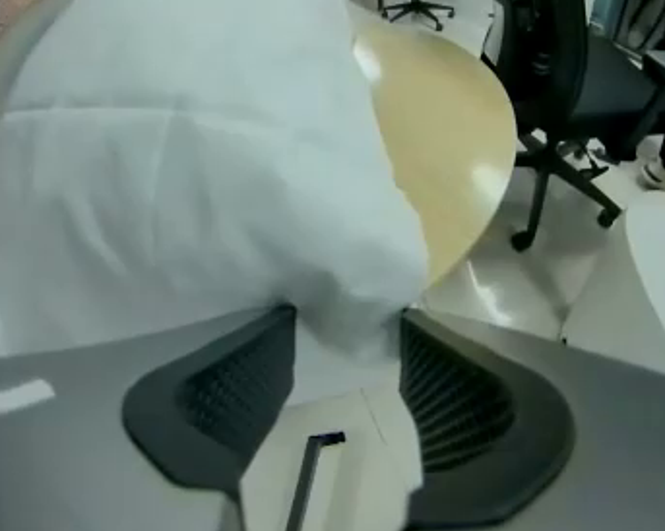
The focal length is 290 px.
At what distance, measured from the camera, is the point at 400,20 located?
1.80 metres

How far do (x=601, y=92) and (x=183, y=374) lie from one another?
2.582 feet

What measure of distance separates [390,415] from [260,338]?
791 mm

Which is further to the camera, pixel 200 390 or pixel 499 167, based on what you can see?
pixel 499 167

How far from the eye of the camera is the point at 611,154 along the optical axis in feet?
1.62

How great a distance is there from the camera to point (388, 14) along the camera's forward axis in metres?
1.90

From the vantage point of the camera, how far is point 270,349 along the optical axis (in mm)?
108

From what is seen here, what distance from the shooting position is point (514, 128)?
0.24m

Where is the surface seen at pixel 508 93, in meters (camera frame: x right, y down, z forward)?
(0.432, -0.387, 0.545)

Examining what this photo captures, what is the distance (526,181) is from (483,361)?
122.8cm

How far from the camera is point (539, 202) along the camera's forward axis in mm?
811

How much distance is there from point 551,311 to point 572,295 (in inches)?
3.70

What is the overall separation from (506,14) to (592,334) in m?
0.77

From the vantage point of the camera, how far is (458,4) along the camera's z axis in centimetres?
164.6

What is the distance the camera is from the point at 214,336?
9.2 cm

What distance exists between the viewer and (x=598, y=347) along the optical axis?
1.743 ft

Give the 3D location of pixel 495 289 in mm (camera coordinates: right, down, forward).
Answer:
(506, 99, 875)

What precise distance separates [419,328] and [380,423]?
78.4 centimetres

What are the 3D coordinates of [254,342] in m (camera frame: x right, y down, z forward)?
(-0.025, 0.025, 0.097)

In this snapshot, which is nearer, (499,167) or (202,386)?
(202,386)
